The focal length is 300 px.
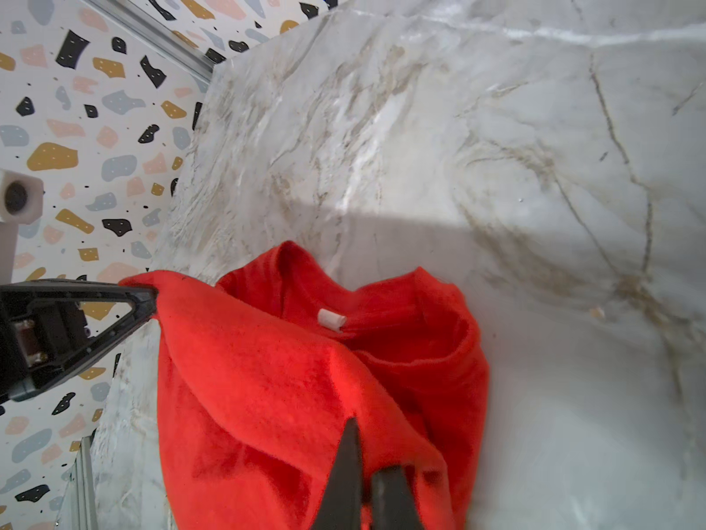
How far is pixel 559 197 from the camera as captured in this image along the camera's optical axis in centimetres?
13.3

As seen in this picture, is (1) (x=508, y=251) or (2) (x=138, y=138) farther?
(2) (x=138, y=138)

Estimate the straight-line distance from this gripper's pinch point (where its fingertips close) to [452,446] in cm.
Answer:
6.5

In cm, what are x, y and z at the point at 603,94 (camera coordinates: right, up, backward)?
(11.4, 7.3, -12.9)

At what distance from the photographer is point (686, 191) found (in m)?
0.105

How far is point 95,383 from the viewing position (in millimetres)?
607

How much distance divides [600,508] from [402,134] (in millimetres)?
205

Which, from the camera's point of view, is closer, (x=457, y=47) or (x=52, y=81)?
(x=457, y=47)

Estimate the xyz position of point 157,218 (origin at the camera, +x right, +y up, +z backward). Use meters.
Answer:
(-0.390, 0.086, -0.611)

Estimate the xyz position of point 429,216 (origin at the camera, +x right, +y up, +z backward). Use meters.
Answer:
(0.047, 0.027, -0.178)

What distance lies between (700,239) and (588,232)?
32 millimetres

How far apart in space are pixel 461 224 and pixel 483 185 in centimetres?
2.3

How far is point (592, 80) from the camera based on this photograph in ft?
0.437

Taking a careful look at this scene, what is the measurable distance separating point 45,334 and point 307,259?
17.0 centimetres

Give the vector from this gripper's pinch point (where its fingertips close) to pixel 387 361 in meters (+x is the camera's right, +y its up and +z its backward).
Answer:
(0.016, -0.001, -0.073)

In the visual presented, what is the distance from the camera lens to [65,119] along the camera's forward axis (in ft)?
1.631

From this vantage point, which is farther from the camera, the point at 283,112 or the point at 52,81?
the point at 52,81

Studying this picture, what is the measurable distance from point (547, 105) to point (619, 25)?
0.040 meters

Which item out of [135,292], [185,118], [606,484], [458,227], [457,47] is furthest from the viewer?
[185,118]

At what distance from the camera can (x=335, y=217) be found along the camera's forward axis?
236mm

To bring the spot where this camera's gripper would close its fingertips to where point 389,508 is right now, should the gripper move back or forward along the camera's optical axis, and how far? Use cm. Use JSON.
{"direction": "back", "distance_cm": 3.4}

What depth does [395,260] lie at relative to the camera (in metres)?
0.188

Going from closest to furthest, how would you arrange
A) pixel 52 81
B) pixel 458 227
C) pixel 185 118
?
pixel 458 227, pixel 52 81, pixel 185 118

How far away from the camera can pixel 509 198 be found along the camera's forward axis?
14.8 centimetres

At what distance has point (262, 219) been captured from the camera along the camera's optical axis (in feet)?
1.033

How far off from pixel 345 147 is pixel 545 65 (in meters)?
0.144

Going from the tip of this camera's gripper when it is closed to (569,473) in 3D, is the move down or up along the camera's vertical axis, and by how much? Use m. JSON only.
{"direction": "down", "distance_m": 0.026}
